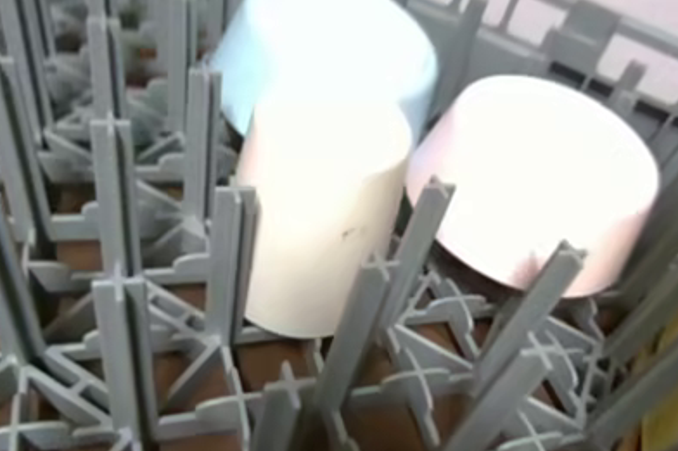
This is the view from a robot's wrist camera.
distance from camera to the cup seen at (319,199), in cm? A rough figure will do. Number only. 19
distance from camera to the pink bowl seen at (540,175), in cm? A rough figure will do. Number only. 23
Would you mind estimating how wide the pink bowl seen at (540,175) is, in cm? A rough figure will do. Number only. 10
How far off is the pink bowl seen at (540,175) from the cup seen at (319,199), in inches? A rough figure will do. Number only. 4
